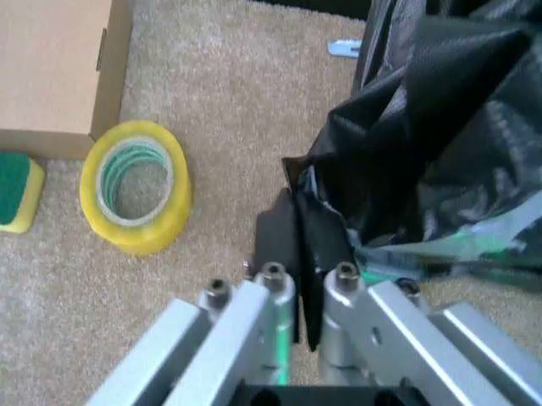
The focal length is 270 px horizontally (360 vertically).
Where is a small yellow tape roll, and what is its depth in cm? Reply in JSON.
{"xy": [132, 143], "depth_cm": 33.0}
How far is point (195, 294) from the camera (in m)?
0.334
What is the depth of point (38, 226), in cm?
32.7
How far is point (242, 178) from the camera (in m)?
0.379
